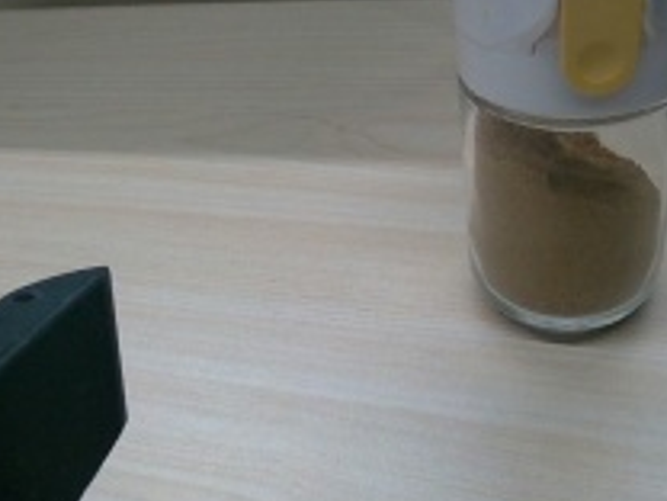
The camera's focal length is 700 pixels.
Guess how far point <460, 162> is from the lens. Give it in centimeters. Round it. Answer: 26cm.
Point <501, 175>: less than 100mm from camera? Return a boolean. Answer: false
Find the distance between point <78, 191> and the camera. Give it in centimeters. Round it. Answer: Its depth is about 29cm.
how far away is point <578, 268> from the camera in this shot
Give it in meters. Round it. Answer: Maybe 0.17m.
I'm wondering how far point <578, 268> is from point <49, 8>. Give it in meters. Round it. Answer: About 0.44m, straight-line.
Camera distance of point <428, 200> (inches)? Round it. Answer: The depth is 10in.
